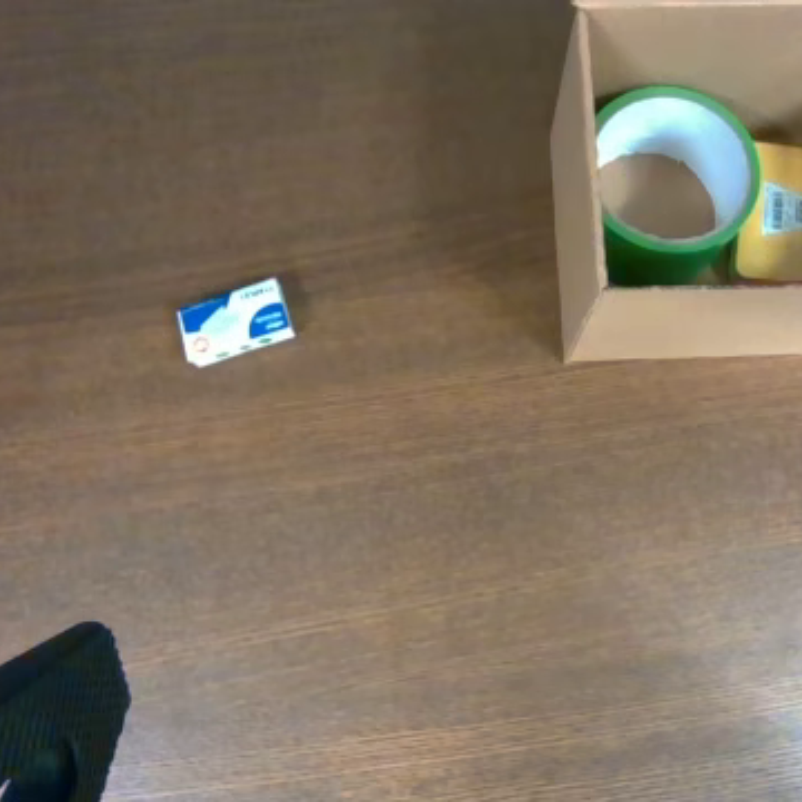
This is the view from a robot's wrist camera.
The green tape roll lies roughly 34.6 cm from the fingertips.
